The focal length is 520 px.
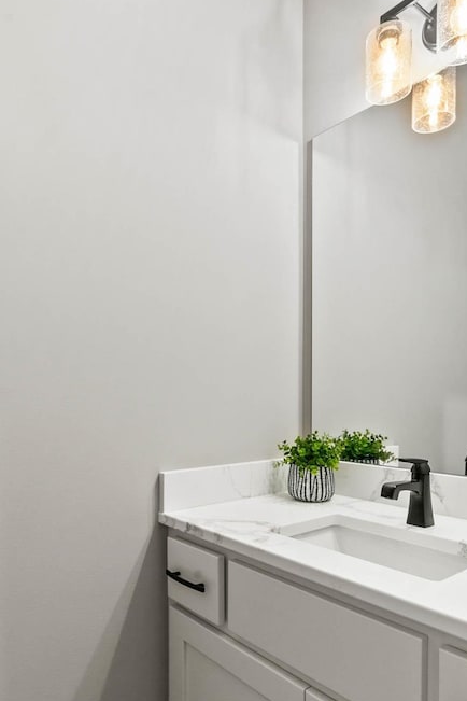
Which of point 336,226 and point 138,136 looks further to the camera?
point 336,226

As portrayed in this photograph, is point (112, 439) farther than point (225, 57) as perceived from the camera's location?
No

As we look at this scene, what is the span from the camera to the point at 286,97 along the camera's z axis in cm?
173

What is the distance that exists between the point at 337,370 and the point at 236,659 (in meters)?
0.90

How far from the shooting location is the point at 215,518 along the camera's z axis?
1215mm

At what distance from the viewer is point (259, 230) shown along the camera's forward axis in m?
1.61

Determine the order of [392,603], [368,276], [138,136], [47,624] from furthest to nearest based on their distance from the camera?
[368,276] → [138,136] → [47,624] → [392,603]

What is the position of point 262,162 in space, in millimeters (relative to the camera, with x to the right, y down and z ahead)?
(81, -553, 1634)

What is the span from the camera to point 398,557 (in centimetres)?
115

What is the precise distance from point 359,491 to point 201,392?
0.55 meters

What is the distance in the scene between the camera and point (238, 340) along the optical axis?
1.51 m

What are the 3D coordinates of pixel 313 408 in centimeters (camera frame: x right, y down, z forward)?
(25, 19, 166)

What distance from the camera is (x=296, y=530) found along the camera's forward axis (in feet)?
3.89

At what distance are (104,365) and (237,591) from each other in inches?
23.2

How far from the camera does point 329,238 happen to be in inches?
66.6

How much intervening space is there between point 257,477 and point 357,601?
0.70 metres

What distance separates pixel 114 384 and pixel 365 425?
754 millimetres

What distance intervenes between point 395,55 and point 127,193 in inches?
31.3

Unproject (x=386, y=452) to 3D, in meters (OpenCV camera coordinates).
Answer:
(0.43, 0.29, 1.47)

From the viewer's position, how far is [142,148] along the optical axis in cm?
134

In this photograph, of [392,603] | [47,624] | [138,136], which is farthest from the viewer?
[138,136]

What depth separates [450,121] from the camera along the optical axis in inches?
54.4
